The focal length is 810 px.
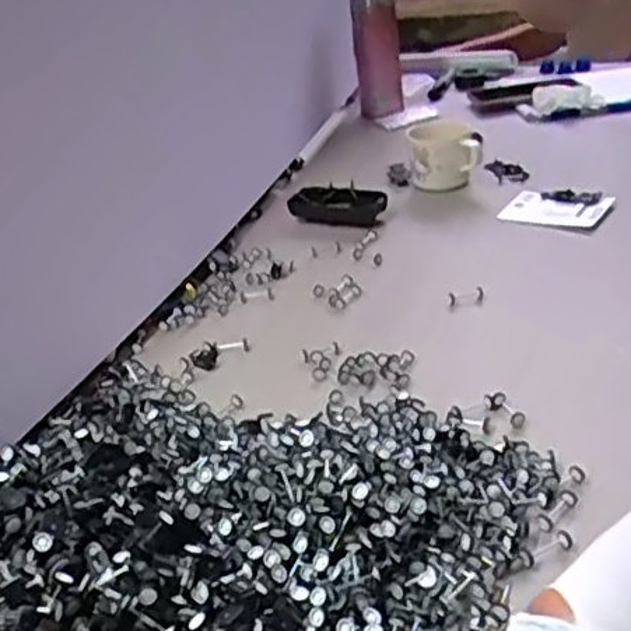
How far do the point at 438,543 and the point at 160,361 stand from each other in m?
0.304

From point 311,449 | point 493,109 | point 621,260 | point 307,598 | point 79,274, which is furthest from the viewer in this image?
point 79,274

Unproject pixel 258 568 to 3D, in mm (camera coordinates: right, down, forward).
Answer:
(-31, 139, 441)

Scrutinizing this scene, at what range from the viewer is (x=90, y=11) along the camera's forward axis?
111.0 cm

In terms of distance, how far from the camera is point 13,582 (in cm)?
38.4

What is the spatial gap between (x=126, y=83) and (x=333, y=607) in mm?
930

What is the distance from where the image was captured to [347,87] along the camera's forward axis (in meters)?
1.178

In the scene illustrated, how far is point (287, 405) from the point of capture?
622mm

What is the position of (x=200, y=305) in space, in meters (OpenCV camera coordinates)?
(-0.107, -0.009, 0.753)

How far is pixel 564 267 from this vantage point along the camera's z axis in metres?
0.774

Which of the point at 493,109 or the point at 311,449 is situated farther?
the point at 493,109

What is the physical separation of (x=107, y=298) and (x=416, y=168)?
0.632 meters

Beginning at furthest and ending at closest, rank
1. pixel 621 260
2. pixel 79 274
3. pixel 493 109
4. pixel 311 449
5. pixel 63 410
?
pixel 79 274
pixel 493 109
pixel 621 260
pixel 63 410
pixel 311 449

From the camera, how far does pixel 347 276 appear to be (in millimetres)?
748

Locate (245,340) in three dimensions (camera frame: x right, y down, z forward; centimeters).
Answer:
(-6.0, 2.2, 68.8)

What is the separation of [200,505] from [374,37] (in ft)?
2.618

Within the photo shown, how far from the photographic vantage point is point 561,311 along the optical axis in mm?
754

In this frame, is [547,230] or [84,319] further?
[84,319]

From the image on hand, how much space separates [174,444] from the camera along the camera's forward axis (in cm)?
55.2

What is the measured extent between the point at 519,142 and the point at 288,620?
85.1cm

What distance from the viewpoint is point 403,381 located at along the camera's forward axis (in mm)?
609

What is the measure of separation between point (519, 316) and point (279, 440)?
1.151 ft

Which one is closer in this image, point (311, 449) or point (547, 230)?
point (311, 449)
